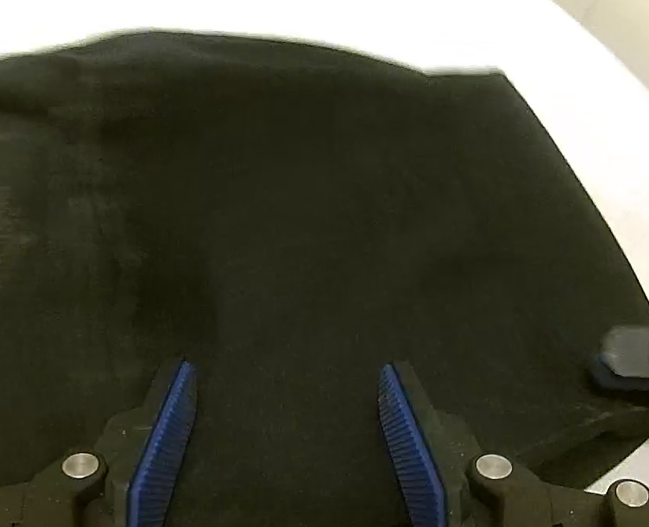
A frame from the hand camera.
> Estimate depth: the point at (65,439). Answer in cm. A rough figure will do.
12
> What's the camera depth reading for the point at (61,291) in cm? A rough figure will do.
14
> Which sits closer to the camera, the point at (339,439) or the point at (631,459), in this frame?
point at (339,439)
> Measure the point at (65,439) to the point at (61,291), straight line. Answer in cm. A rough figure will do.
5
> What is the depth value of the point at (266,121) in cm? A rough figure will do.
21
